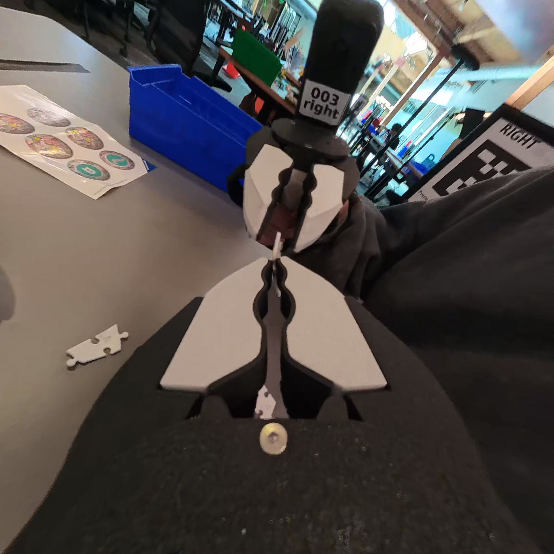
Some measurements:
Work out how far the surface at (501, 63) is from the camera's viewpoint.
[a] 412cm
[b] 279cm
[c] 189cm
[d] 607cm
a
Pick the nearer of the surface at (523, 127) and the picture sheet at (60, 140).
[a] the picture sheet at (60, 140)
[b] the surface at (523, 127)
a
Okay, how far behind the surface at (16, 338) does the blue bin at (185, 132) sit?
[a] 22cm
[b] 14cm
[c] 8cm
a
Tell me if the surface at (467, 415) is beyond 13cm from the camera.
[a] No
[b] Yes
b
Using depth, how far is the blue bin at (185, 132) from the picture sheet at (60, 140)?
[a] 26cm
[b] 38cm
[c] 56cm
[d] 18cm
d
Does the surface at (35, 220) lie beyond 20cm of the camera?
[a] Yes
[b] No
a
Guess how far the surface at (158, 270) is from the lens.
[a] 29cm
[b] 15cm
a
From the camera, how far is the surface at (423, 320)?
[a] 29cm
[b] 113cm
[c] 221cm
[d] 57cm
a
